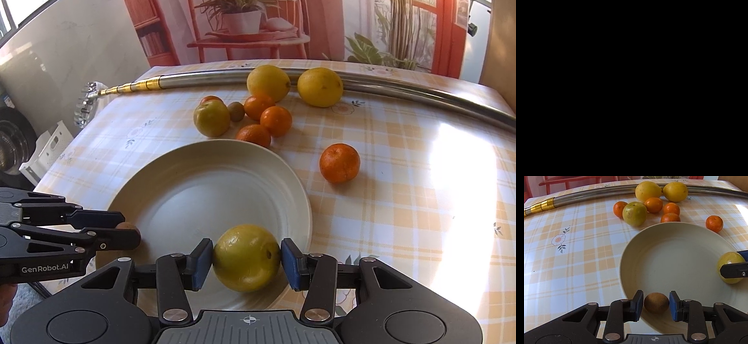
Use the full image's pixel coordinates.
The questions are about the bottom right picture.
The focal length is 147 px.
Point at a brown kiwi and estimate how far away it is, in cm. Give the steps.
Position in the image: (656, 302)
Edge pixels: (655, 314), (657, 292)
Size in pixels = sqrt((657 - 655)^2 + (314 - 292)^2) = 22 px
Actual size: about 2.2 cm
Distance from the camera = focal length * actual size / size in pixels = 147 * 2.2 / 22 = 14.7 cm
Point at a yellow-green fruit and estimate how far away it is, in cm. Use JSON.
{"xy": [729, 258], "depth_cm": 19.1}
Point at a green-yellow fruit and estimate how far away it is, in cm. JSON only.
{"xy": [634, 213], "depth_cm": 24.3}
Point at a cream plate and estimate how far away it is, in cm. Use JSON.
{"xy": [677, 252], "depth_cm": 23.6}
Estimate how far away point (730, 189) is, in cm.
42.9
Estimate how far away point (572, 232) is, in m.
0.249
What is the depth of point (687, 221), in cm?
30.4
